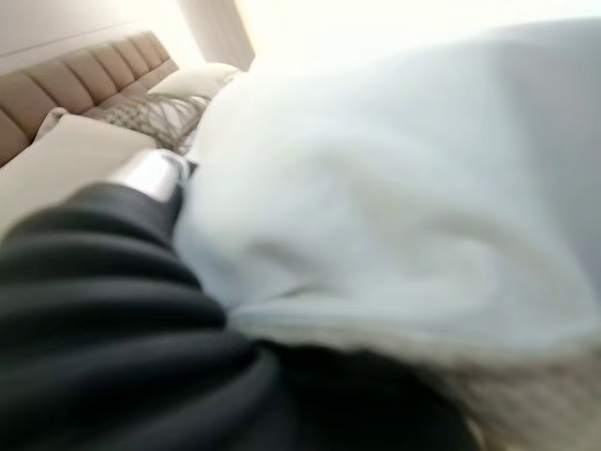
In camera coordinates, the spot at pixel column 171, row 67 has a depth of 204 cm.
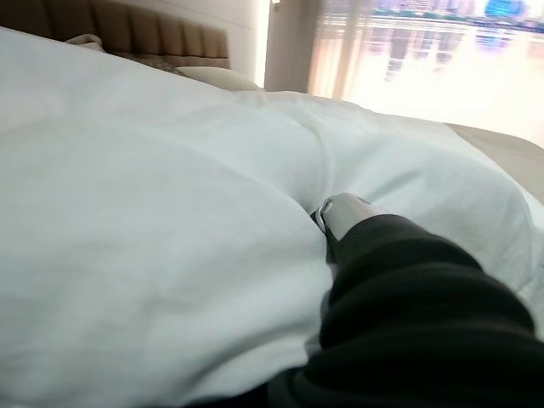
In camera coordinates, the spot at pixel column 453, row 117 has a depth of 290 cm.
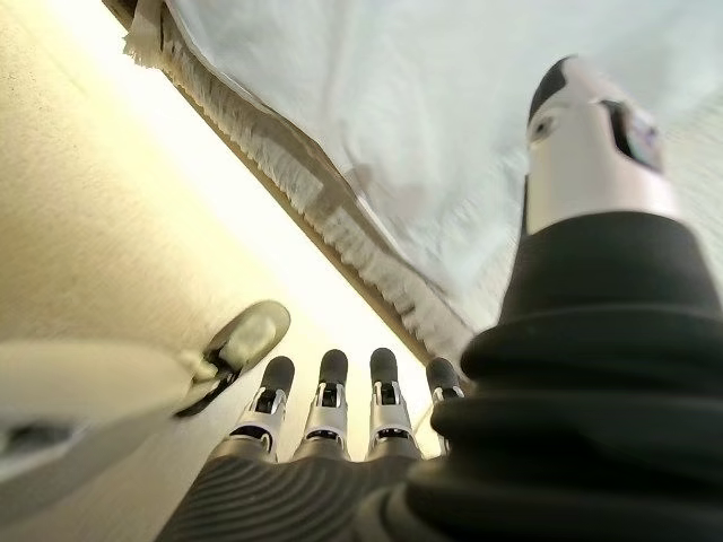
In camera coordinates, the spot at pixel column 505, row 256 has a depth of 25 cm.
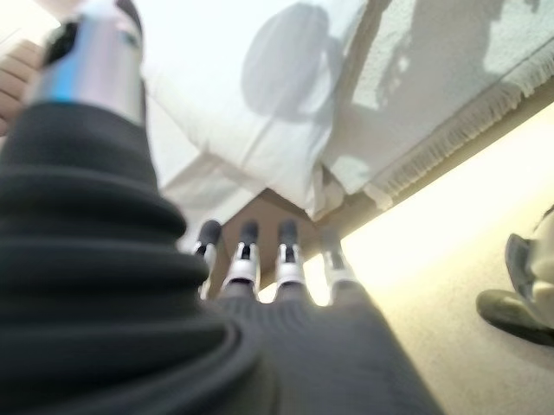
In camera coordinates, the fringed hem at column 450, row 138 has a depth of 43 cm.
